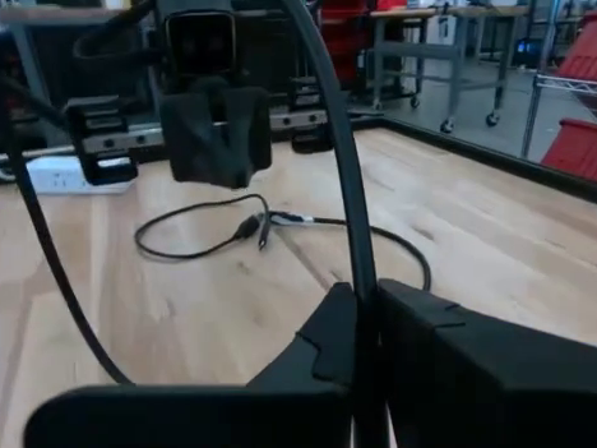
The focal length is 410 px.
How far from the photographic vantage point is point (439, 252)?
1.278 ft

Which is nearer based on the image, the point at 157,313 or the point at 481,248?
the point at 157,313

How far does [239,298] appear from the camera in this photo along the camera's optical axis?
1.111 ft

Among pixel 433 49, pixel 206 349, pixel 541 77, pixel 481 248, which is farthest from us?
pixel 433 49

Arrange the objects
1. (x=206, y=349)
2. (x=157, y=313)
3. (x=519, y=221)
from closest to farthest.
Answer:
1. (x=206, y=349)
2. (x=157, y=313)
3. (x=519, y=221)

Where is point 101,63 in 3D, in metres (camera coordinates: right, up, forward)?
(-0.125, 0.102, 0.267)

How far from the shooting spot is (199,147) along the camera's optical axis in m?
0.26

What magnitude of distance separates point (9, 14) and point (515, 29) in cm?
365.0

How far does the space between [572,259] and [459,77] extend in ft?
11.19

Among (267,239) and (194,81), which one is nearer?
(194,81)

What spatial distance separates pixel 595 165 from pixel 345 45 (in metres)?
3.56

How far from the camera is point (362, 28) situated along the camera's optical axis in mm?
4271

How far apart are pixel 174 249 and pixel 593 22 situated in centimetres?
150.1

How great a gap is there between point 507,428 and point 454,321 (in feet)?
0.08

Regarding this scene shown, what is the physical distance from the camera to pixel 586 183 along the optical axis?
0.48 meters

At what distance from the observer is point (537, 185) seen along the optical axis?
1.730 feet

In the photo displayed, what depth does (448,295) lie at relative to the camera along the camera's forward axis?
327 millimetres

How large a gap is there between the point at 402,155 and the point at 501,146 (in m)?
2.85

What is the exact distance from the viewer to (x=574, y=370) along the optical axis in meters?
0.04

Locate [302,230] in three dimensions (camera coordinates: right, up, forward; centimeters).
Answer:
(0.5, -0.7, 44.1)

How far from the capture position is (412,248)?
392 mm

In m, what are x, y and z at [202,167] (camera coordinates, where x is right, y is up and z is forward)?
(-0.061, 0.036, 0.268)

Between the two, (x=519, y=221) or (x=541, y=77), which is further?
(x=541, y=77)
